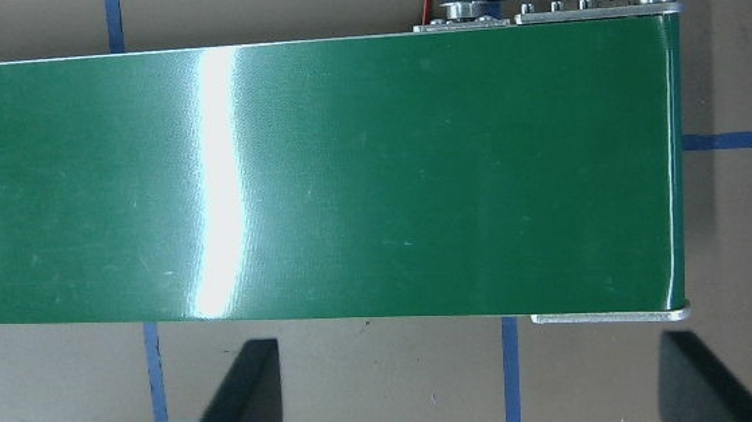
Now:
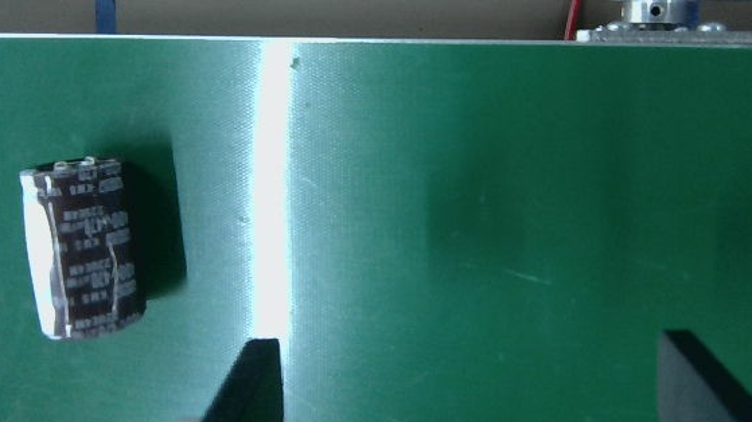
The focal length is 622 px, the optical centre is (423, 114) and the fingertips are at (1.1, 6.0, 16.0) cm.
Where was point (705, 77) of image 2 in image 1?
[483, 46]
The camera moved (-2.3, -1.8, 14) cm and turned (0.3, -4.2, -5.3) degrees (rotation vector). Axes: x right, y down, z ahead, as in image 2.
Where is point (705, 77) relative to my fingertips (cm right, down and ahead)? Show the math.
Same point in image 1: (483, 46)
Lens distortion: small
Corrected for the turn = (483, 46) rotated by (-0.3, 4.2, 5.3) degrees = (535, 57)
Disparity in x = 535 - 705 = -170 px
Pixels from centre = 535 - 423 = 112 px
Depth = (focal length * move right - pixels from centre * move ahead) / disparity = (622 * (-2.3) - 112 * 14) / (-170) = (-1430.6 - 1568) / (-170) = -2998.6 / (-170) = 17.6 cm
Right of the camera = (x - centre x) * depth / focal length = (705 - 423) * 17.6 / 622 = 8.0 cm
Down from the camera = (y - centre y) * depth / focal length = (77 - 114) * 17.6 / 622 = -1.0 cm
Offset = (right, down, depth) - fingertips = (8.0, -1.0, 17.6) - (1.1, 6.0, 16.0) = (6.9, -7.0, 1.6) cm
If I closed now, would that point be between the fingertips? no
